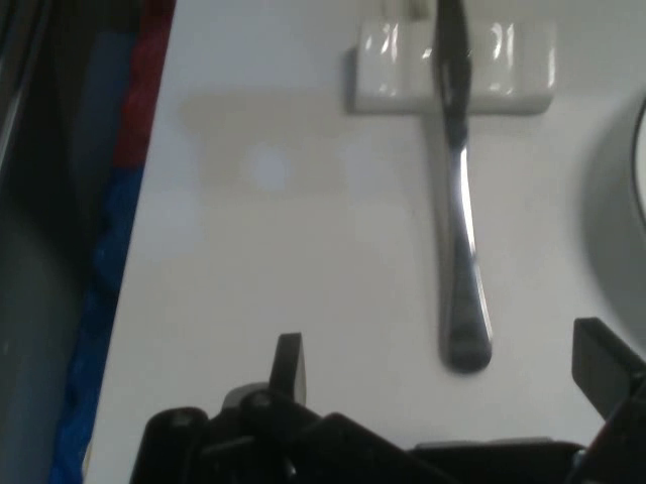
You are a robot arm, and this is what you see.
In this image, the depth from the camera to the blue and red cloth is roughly 20.7 inches.
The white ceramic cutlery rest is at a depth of 12.4 inches.
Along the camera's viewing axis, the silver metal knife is 11.1 inches out.
